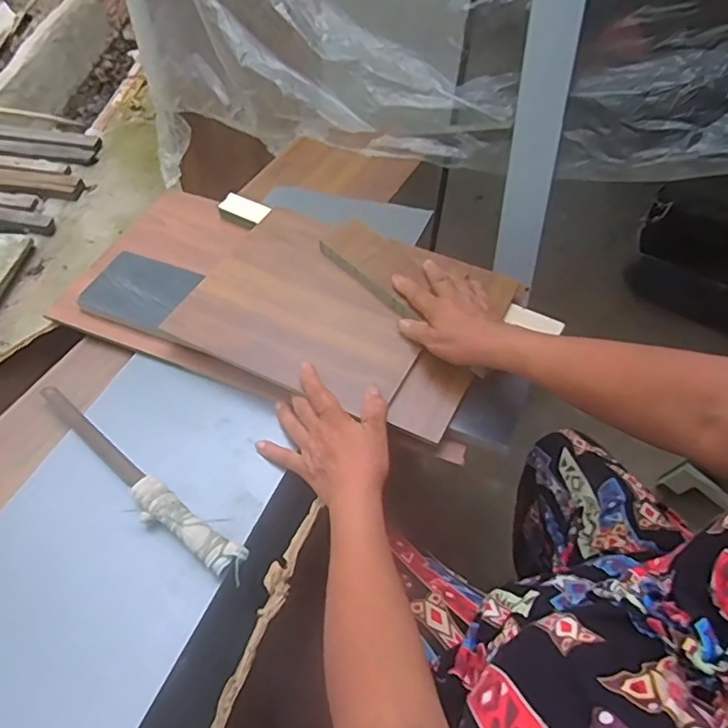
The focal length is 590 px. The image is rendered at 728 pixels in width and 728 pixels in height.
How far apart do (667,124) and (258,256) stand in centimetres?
58.9

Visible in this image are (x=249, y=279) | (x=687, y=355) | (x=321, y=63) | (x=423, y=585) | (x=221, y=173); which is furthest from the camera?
(x=221, y=173)

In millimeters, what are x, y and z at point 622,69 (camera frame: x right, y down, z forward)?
(366, -417, 833)

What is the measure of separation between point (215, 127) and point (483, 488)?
98.7 centimetres

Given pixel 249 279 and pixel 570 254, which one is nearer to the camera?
pixel 249 279

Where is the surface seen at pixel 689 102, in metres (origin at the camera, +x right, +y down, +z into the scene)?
(0.439, -0.352, 0.793)

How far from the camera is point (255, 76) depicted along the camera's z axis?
3.263 feet

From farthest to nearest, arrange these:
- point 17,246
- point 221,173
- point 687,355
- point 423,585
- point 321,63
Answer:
point 17,246, point 221,173, point 321,63, point 423,585, point 687,355

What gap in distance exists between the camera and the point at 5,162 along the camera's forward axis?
179.9cm

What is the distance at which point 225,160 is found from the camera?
138.8 cm

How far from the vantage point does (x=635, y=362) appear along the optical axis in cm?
43.6

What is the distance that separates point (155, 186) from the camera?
5.891 feet

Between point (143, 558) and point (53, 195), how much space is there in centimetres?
151.8

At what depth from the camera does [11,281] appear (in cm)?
154.6

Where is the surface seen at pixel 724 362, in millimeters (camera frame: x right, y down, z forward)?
(238, -1, 388)

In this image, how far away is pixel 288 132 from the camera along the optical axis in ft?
3.48

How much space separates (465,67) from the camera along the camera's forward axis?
0.88 metres

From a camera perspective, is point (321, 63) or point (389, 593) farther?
point (321, 63)

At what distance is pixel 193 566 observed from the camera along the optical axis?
0.54m

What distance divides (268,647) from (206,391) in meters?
0.56

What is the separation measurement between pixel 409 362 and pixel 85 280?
0.43 meters

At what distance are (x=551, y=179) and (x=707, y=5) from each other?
0.28 m
